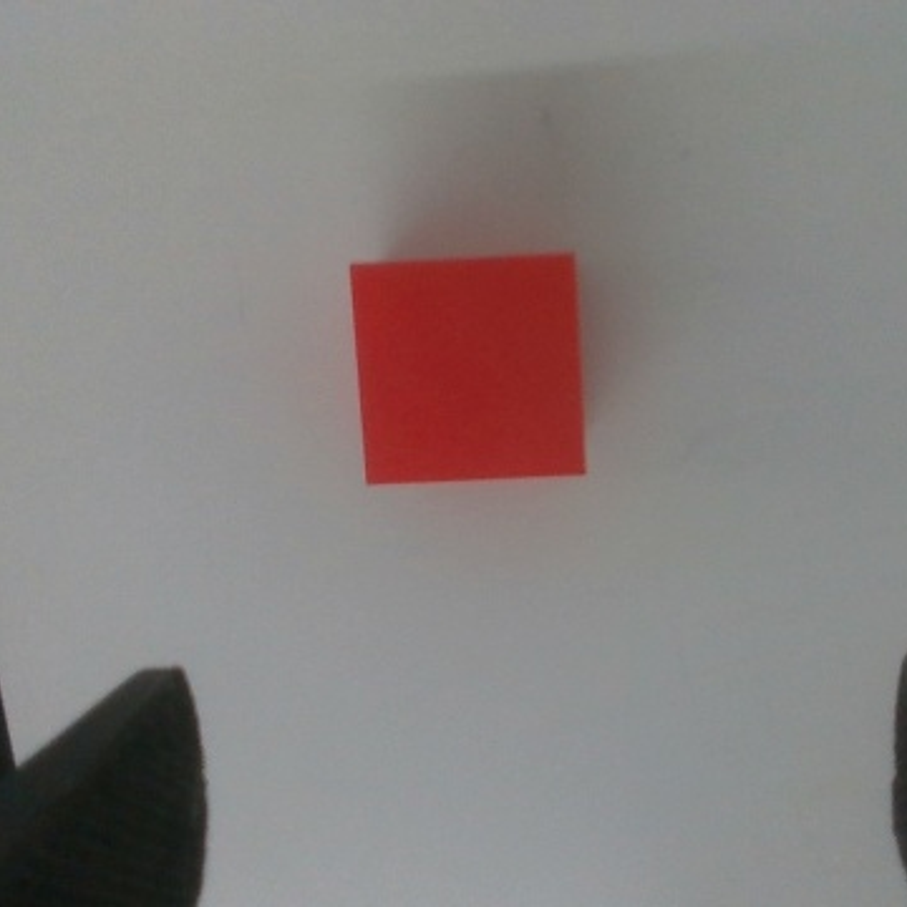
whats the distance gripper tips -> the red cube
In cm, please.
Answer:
approximately 13.6 centimeters
